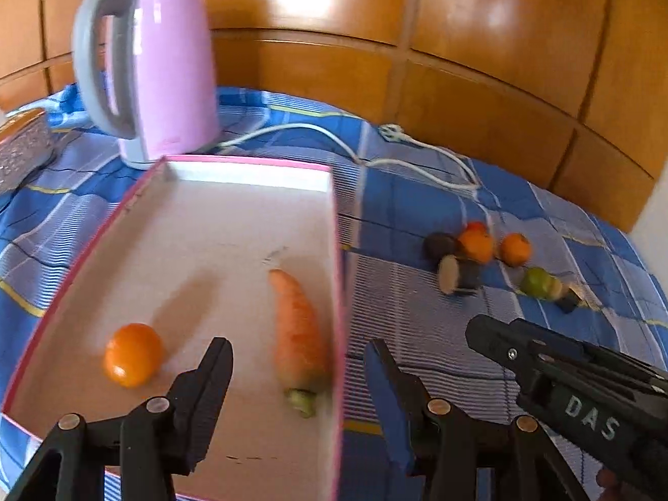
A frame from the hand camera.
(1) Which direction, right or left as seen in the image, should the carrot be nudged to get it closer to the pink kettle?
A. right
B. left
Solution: B.
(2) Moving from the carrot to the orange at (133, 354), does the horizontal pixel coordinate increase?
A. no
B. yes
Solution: A.
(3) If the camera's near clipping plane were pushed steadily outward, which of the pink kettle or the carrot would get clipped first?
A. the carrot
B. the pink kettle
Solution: A.
